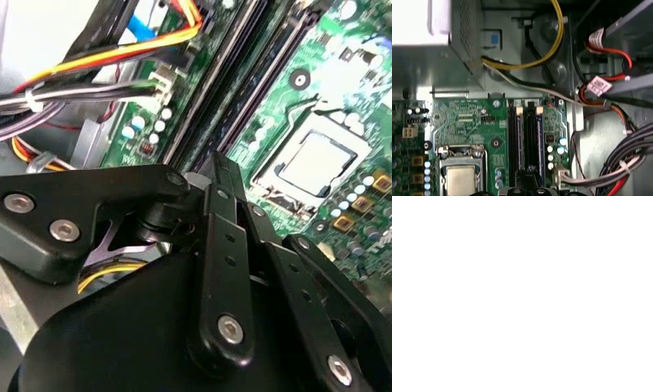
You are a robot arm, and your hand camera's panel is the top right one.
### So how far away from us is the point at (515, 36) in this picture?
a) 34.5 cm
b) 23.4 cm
b

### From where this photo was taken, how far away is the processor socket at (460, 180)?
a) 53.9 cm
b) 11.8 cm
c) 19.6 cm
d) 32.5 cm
c

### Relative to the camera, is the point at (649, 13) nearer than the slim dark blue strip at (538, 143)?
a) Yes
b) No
a

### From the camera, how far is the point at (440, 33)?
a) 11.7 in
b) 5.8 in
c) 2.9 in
c

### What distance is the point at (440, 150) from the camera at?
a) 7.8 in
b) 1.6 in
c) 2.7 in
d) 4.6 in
a

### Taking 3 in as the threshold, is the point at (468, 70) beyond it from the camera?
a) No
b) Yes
b

